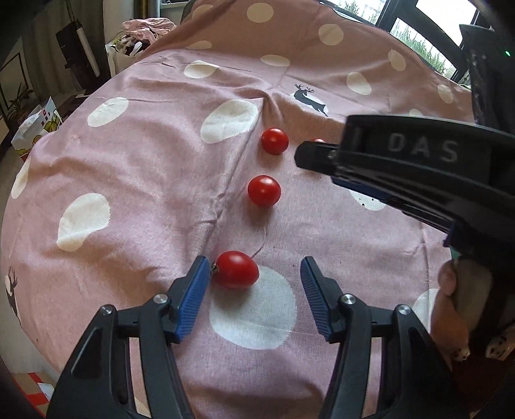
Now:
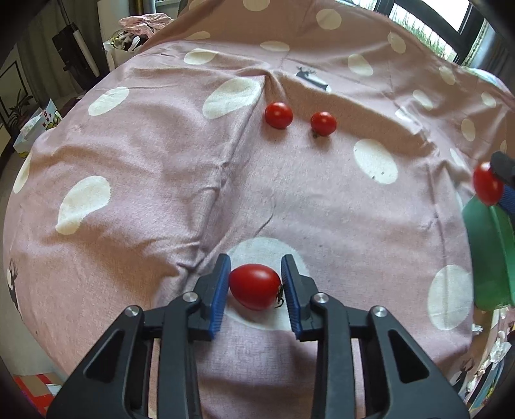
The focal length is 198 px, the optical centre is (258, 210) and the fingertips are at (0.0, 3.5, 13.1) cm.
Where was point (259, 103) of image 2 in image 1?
[256, 128]
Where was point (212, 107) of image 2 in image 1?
[210, 130]
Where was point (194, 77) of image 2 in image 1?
[193, 93]
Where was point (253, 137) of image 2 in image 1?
[249, 164]
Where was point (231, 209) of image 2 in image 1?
[226, 237]
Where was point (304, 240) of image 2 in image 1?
[292, 268]
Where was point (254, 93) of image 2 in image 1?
[252, 119]
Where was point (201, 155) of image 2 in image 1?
[198, 186]
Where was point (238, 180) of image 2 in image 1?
[233, 209]
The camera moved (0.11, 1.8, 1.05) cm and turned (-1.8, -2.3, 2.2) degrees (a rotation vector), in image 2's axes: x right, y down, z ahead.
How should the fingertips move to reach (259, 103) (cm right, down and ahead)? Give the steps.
Match in image 1: (256, 128)
Lens distortion: too large to triangulate
Estimated depth ≈ 18.1 cm
Right of the camera ≈ 0.1 cm
Down from the camera ≈ -10.9 cm
Offset = (right, down, depth) − fingertips = (0.1, -10.9, 18.1) − (0.0, 3.5, 13.1) = (0.1, -14.4, 5.0) cm
Between the fingers? no
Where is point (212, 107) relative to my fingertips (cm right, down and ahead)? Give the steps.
Match in image 1: (210, 130)
Lens distortion: too large to triangulate
Estimated depth ≈ 18.2 cm
Right of the camera ≈ -4.7 cm
Down from the camera ≈ -10.8 cm
Offset = (right, down, depth) − fingertips = (-4.7, -10.8, 18.2) − (0.0, 3.5, 13.1) = (-4.7, -14.3, 5.1) cm
Between the fingers? no
